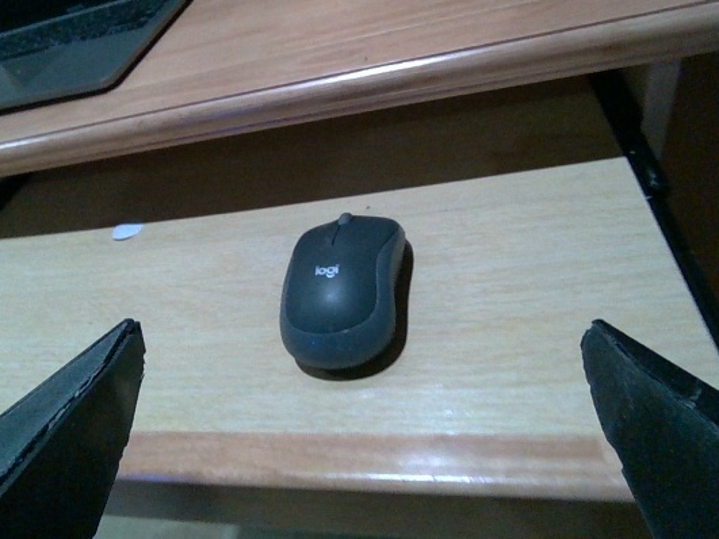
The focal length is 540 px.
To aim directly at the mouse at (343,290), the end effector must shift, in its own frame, down.
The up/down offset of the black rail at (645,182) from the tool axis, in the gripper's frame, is 0.052 m down.
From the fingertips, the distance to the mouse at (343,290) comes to 0.135 m.
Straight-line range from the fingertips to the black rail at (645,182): 0.245 m.
